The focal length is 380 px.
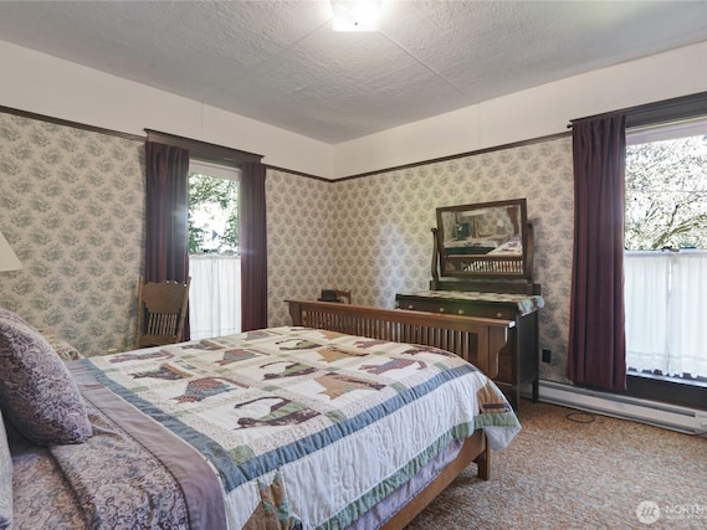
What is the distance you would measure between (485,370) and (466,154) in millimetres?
2364

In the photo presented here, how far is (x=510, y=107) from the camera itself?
11.1 ft

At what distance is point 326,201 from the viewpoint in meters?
4.71

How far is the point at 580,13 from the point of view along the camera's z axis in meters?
2.26

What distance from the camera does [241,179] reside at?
383cm

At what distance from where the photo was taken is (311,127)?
4148 mm

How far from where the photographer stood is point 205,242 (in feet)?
12.0

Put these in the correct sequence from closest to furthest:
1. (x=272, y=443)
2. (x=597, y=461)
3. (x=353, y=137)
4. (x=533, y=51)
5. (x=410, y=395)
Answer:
(x=272, y=443) < (x=410, y=395) < (x=597, y=461) < (x=533, y=51) < (x=353, y=137)

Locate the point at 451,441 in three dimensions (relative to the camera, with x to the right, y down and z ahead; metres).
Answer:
(0.41, 0.74, 1.61)

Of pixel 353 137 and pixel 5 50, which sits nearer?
pixel 5 50

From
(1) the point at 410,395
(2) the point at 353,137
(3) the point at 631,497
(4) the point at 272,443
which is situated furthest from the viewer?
(2) the point at 353,137

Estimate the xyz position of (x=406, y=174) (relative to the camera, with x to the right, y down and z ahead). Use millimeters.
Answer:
(573, -973, 4103)

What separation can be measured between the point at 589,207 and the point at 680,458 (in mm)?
1698

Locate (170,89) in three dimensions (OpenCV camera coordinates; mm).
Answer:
(-1554, -1489, 3248)

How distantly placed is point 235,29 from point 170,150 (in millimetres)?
1279

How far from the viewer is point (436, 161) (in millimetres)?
3863

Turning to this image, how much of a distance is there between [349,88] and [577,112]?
6.03 feet

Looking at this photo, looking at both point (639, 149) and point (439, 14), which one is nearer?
point (439, 14)

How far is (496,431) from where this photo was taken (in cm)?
185

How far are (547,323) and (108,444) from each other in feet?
10.4

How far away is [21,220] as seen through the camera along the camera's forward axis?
2.61 m

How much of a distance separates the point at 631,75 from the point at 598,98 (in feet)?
0.78

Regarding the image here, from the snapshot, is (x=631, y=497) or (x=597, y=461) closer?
(x=631, y=497)
